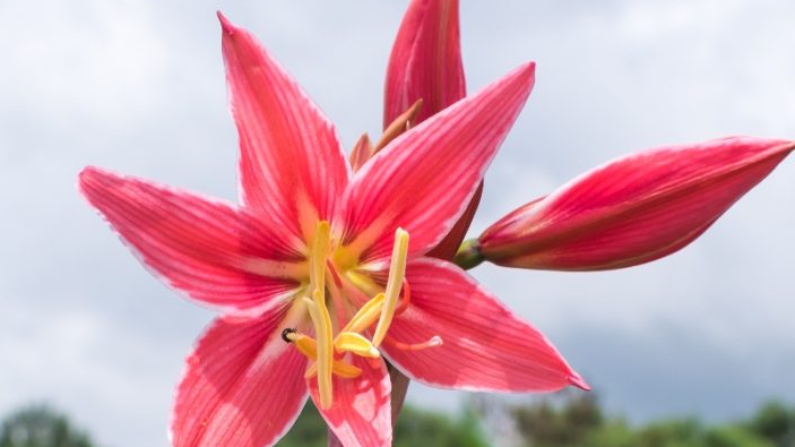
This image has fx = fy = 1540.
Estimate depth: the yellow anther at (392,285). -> ~264 millimeters.
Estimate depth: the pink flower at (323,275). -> ~281 millimeters.
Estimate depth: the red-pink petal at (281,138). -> ~277 millimeters.
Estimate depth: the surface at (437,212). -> ~273 millimeters.
